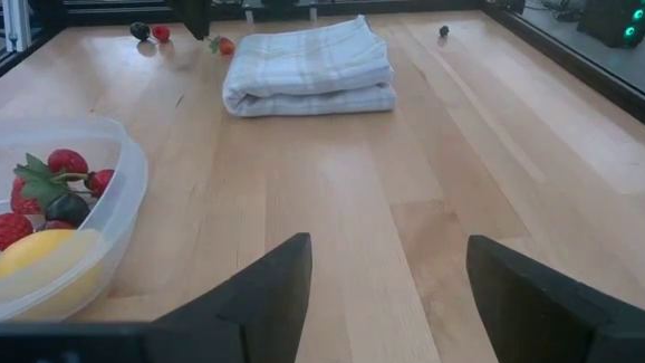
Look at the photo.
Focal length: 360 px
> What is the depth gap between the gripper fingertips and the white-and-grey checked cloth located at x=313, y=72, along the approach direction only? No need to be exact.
~28 cm
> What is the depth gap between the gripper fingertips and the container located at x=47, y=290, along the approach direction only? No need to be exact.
~5 cm
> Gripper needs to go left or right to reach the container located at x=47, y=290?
left
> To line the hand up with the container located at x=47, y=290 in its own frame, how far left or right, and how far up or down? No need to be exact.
16 cm left / 5 cm down
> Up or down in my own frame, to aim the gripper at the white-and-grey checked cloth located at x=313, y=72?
up
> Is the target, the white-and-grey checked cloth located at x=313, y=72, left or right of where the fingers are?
left
